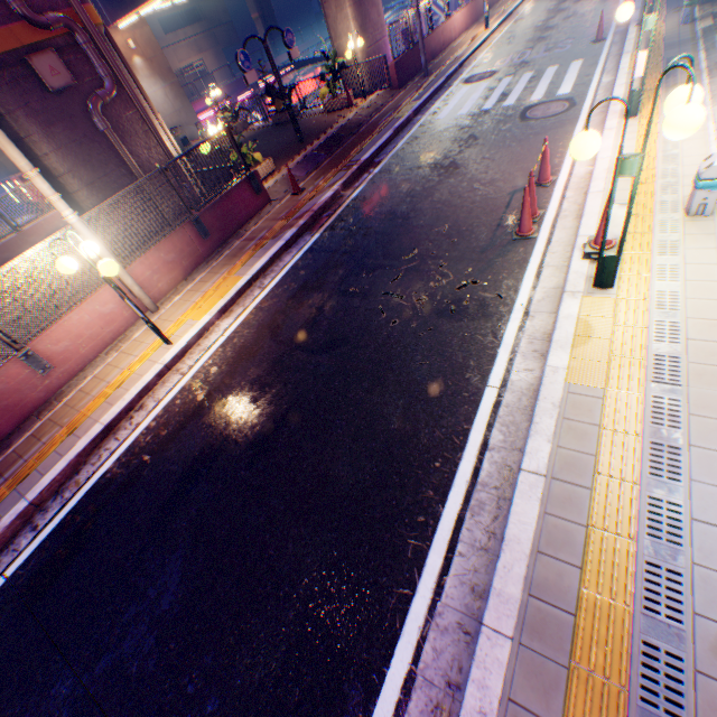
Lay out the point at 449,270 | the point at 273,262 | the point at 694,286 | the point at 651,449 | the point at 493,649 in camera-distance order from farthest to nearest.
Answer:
1. the point at 273,262
2. the point at 449,270
3. the point at 694,286
4. the point at 651,449
5. the point at 493,649

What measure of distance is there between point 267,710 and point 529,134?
39.1 feet

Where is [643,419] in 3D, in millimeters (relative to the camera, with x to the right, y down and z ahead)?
(2791, 598, 3510)

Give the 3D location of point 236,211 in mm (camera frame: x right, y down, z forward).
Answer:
(-3385, -4103, 9984)

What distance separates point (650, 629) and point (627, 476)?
3.76 feet

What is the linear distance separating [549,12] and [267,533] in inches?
1065

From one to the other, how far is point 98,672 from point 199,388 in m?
3.76

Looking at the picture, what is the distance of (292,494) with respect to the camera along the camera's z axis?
434cm

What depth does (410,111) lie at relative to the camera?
13281 millimetres

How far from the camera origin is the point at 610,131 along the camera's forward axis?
764 centimetres

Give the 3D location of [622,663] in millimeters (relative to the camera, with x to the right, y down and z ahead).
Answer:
(1814, 2099, 2465)

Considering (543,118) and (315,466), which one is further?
(543,118)

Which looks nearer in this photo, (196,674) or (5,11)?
(196,674)

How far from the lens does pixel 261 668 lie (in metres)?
3.26

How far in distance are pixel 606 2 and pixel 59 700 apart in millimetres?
27509

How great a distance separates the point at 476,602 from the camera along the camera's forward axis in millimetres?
3098

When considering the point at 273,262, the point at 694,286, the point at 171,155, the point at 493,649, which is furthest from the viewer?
the point at 171,155

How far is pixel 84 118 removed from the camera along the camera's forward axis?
8023 millimetres

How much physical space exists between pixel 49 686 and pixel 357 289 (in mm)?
6504

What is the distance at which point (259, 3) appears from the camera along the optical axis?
45438mm

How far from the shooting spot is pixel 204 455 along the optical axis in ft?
17.1

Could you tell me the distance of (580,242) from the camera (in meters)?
5.54

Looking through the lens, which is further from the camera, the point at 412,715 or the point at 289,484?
the point at 289,484
